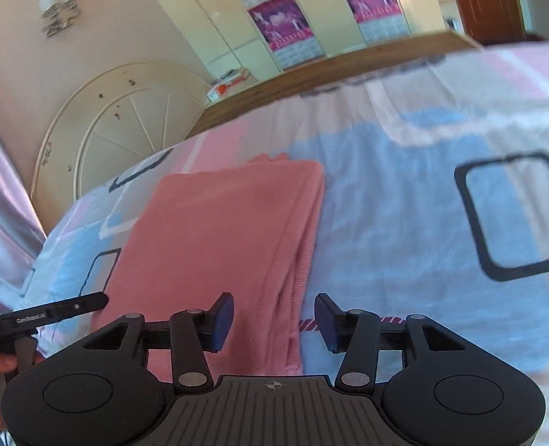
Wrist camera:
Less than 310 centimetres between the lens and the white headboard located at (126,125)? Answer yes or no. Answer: Yes.
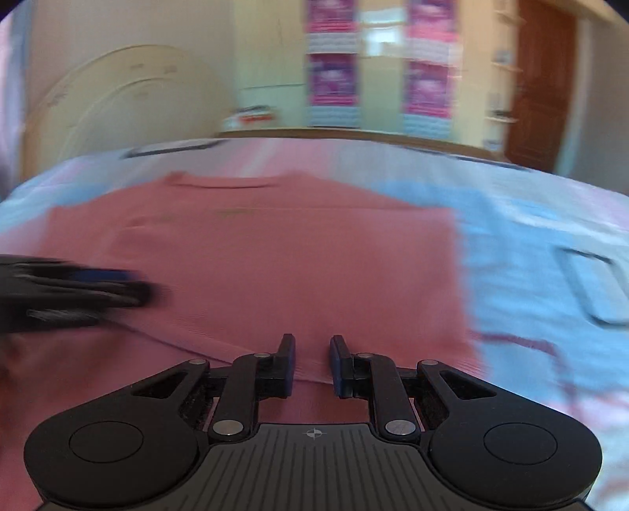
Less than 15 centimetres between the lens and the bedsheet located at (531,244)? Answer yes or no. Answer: No.
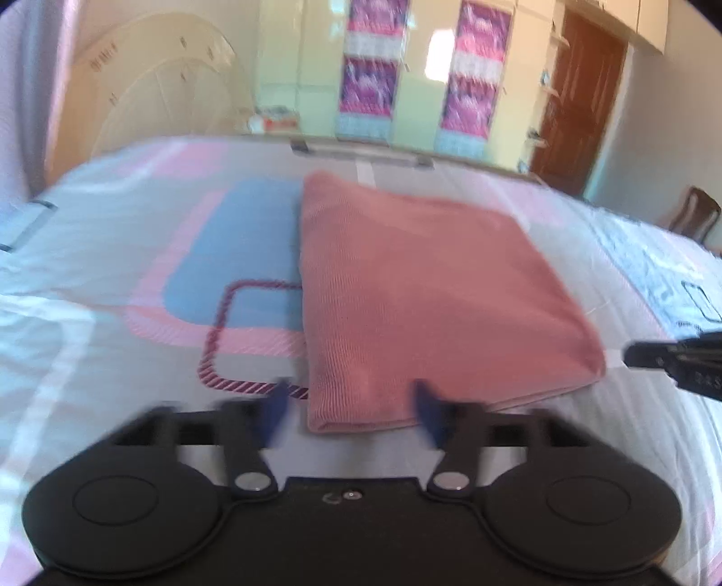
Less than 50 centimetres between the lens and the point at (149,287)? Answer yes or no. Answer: Yes.
